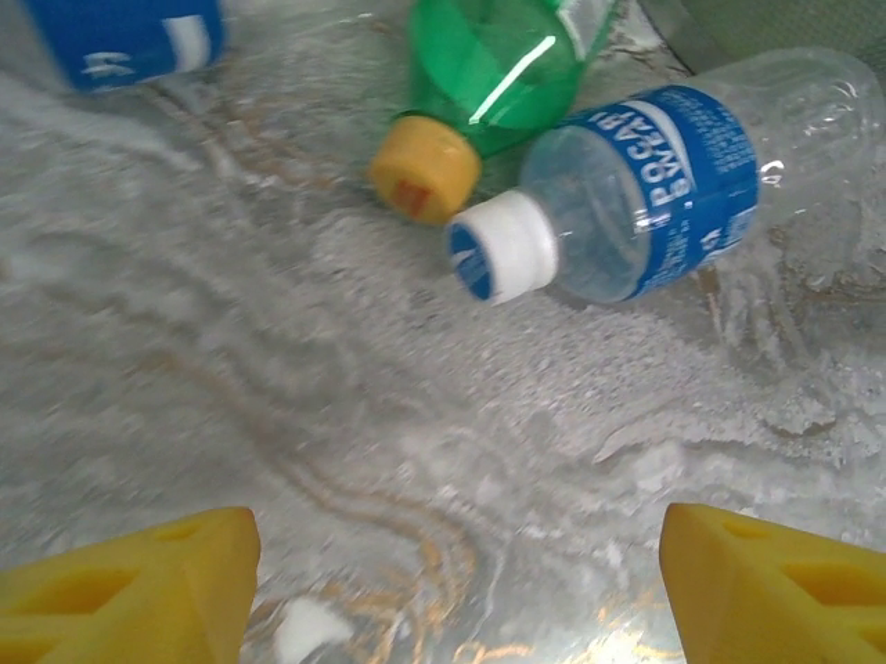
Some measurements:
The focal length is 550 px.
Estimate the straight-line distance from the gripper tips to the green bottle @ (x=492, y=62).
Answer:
13 centimeters
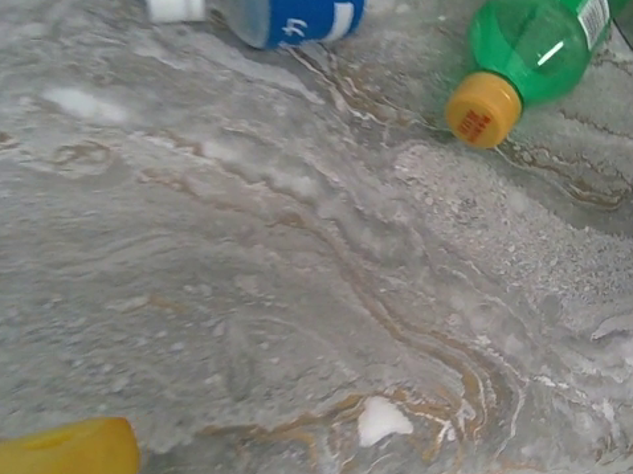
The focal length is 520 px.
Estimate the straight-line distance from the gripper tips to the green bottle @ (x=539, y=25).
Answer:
21 centimeters
